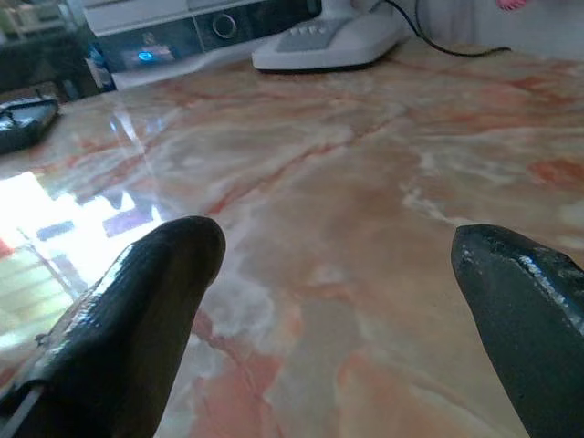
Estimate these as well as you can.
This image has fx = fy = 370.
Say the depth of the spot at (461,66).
About 51.9 centimeters
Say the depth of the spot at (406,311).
About 19.3 centimeters
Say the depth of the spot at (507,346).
About 7.6 centimeters
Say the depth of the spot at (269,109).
About 49.2 centimeters
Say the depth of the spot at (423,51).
About 62.2 centimeters
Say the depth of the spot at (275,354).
About 18.4 centimeters
